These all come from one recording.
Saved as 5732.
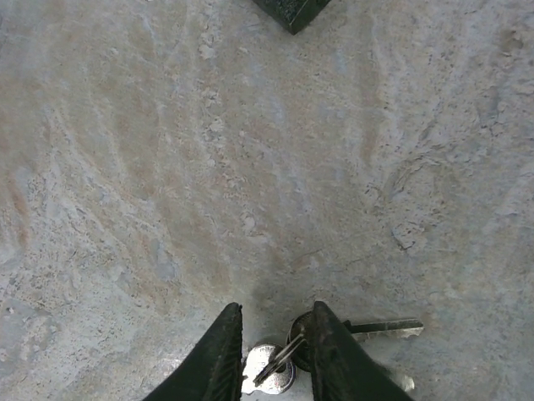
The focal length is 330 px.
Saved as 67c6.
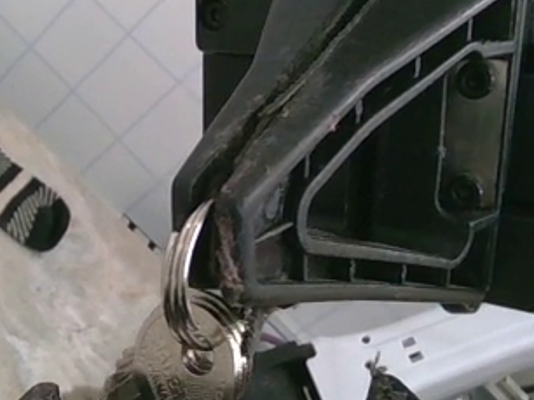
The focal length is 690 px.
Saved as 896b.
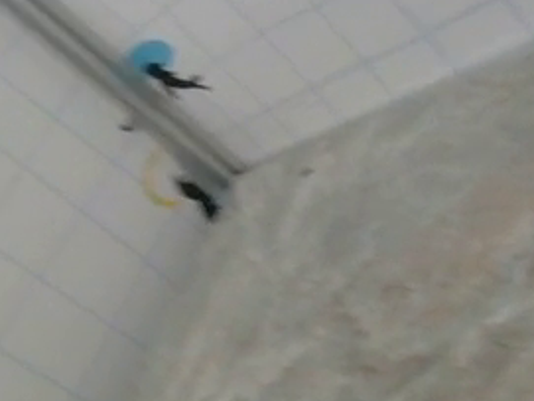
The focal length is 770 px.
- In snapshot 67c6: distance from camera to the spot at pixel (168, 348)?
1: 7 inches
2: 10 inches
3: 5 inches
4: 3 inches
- 4: 3 inches
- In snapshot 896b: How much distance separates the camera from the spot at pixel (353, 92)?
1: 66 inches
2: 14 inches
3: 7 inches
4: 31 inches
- 4: 31 inches
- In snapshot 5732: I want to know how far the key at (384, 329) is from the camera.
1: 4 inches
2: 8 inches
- 1: 4 inches
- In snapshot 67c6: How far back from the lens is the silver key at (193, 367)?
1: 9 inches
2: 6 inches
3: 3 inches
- 3: 3 inches
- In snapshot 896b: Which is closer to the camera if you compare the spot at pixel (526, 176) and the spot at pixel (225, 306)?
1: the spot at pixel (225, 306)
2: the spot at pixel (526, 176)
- 2: the spot at pixel (526, 176)
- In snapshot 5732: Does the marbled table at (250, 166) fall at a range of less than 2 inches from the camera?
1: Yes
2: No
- 2: No
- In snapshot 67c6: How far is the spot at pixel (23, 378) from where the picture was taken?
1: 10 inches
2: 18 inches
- 2: 18 inches
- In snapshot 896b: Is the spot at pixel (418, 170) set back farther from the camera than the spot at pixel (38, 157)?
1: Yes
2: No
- 2: No
